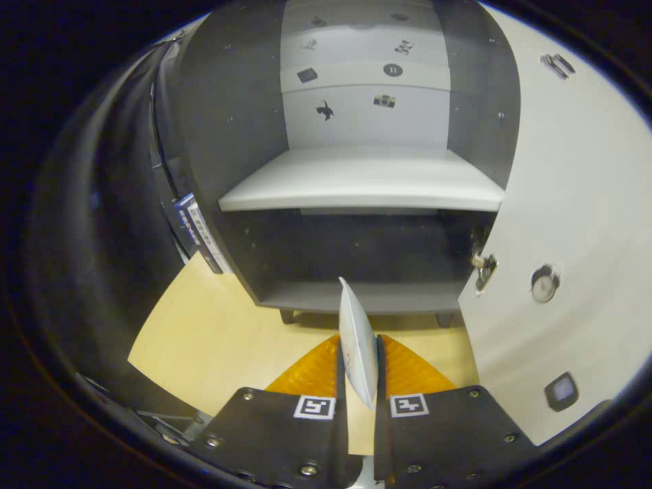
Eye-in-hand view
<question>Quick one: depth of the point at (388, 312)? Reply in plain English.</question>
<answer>The camera is separated from the point at (388, 312) by 30.6 cm.</answer>
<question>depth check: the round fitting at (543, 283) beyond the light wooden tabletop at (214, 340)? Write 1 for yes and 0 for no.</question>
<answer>0</answer>
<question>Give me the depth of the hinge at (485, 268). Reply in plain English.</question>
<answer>The estimated depth of the hinge at (485, 268) from the camera is 21.0 cm.</answer>
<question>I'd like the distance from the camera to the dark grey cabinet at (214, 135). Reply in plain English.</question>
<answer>The depth of the dark grey cabinet at (214, 135) is 22.0 cm.</answer>
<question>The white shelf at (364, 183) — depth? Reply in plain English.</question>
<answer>The z-distance from the camera to the white shelf at (364, 183) is 24.8 cm.</answer>
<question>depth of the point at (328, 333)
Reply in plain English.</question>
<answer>Looking through the camera, the point at (328, 333) is about 41.1 cm away.</answer>
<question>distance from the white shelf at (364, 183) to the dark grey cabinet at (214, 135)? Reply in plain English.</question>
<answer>The distance from the white shelf at (364, 183) to the dark grey cabinet at (214, 135) is 20.2 cm.</answer>
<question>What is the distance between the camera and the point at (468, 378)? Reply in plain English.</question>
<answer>Seen from the camera, the point at (468, 378) lies at a depth of 26.8 cm.</answer>
